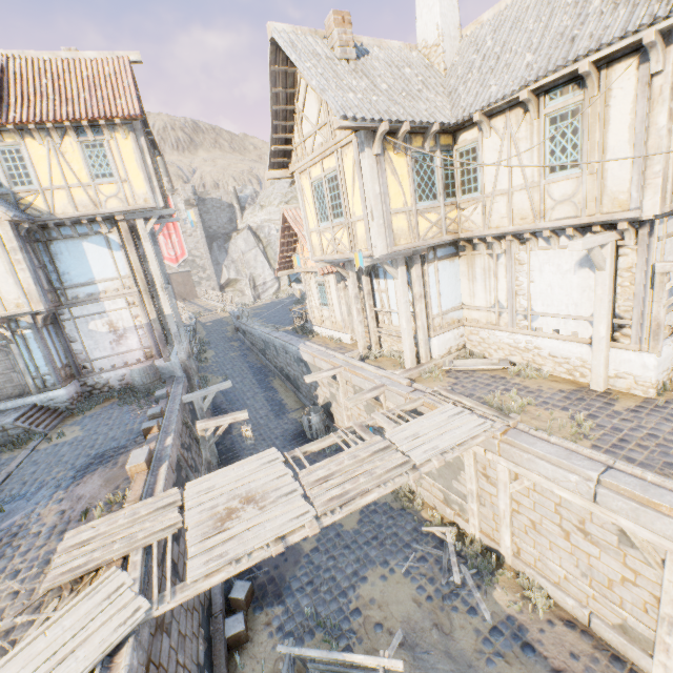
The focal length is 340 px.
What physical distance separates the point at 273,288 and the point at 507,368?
4170cm

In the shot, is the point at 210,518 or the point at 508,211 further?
the point at 508,211

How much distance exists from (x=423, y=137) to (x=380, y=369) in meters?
6.85

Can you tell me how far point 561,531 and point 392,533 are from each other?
13.8ft

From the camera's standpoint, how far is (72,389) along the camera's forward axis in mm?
13016

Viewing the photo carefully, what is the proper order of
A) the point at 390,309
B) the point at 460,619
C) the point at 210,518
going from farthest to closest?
1. the point at 390,309
2. the point at 460,619
3. the point at 210,518

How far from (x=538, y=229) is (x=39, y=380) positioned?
1720cm

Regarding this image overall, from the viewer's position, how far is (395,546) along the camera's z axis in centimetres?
882

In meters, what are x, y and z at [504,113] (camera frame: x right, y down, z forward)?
(4.07, -5.43, 8.17)

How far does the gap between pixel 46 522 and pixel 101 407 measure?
669cm

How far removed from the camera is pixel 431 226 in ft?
31.4

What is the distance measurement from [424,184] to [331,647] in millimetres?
11006

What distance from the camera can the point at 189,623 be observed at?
255 inches

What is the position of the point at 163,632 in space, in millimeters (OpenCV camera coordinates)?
(-2851, 4880, 5547)

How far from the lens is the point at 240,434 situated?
15.4m

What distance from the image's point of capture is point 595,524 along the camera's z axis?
5.87 meters

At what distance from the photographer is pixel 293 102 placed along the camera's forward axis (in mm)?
10055

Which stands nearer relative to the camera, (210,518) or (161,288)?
(210,518)

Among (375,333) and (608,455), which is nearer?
(608,455)

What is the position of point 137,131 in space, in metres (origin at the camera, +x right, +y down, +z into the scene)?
(-7.35, -7.54, 12.41)

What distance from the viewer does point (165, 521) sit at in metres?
6.14

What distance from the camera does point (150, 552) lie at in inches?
225

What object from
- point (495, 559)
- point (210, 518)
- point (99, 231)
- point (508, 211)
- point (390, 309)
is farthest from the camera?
point (99, 231)
